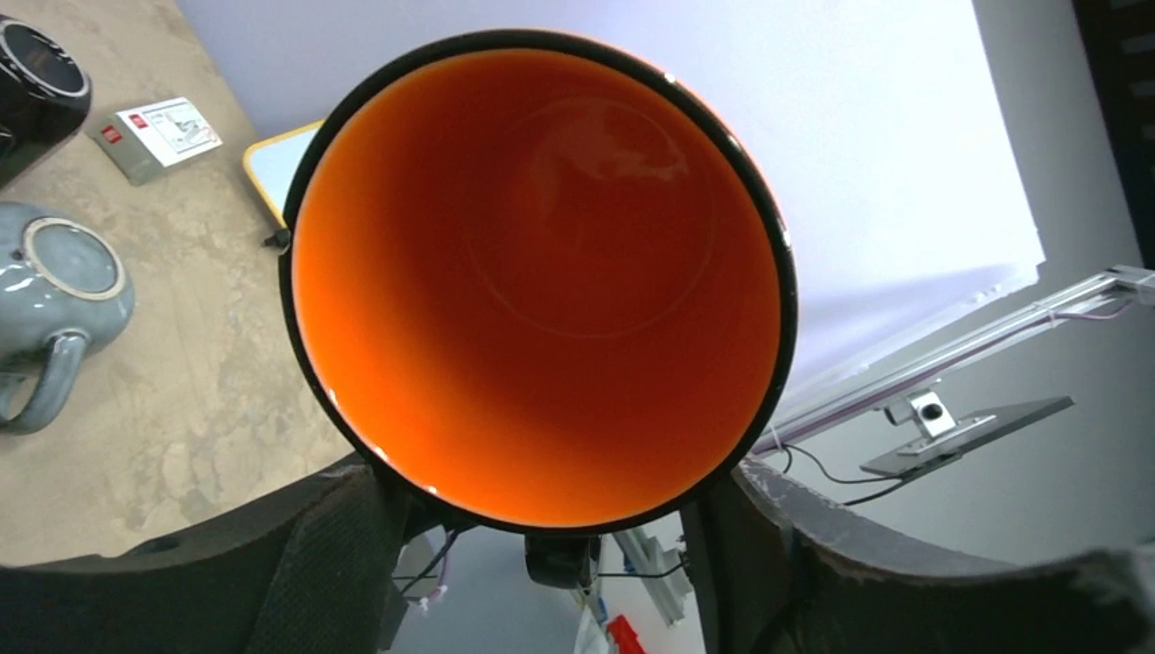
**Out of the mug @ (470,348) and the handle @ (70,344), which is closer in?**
the mug

